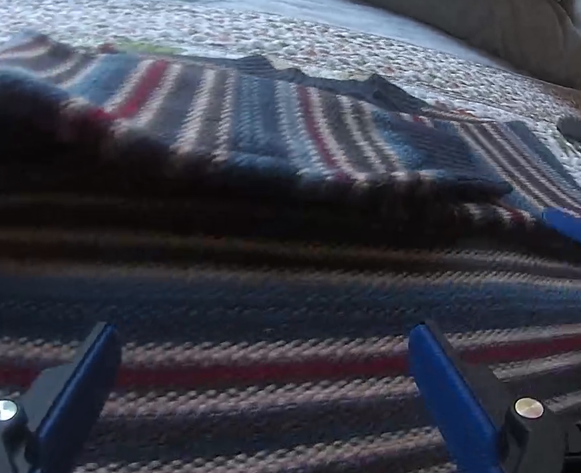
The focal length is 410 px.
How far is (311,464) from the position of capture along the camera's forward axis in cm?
13.2

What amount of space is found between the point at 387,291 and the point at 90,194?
0.498 feet

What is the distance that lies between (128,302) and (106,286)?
0.040 feet

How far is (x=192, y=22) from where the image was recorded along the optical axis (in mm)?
413

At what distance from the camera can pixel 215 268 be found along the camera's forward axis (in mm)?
177

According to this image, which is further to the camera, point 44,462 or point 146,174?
point 146,174

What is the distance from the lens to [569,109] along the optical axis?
1.966 feet

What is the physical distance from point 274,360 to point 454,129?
0.983 feet

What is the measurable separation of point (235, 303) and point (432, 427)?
10.1cm

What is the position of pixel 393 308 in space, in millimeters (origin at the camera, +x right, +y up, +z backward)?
(50, -35, -192)

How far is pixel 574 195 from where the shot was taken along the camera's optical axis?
0.311 m

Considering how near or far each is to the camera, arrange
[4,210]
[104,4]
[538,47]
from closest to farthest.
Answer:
[4,210] → [104,4] → [538,47]

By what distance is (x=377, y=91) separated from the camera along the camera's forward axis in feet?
1.212

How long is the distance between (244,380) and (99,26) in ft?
1.288

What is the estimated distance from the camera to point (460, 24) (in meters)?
0.679

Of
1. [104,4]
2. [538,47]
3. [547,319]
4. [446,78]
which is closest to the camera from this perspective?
[547,319]

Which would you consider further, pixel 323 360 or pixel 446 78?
pixel 446 78

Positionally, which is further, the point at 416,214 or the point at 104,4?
the point at 104,4

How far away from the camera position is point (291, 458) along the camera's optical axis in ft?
0.432

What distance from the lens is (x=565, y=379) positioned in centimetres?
19.0

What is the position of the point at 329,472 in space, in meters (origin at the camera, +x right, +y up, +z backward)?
(0.015, -0.086, -0.132)

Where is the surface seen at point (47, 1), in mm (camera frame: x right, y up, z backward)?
(-301, 292, -382)

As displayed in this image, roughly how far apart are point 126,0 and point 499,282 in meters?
0.515
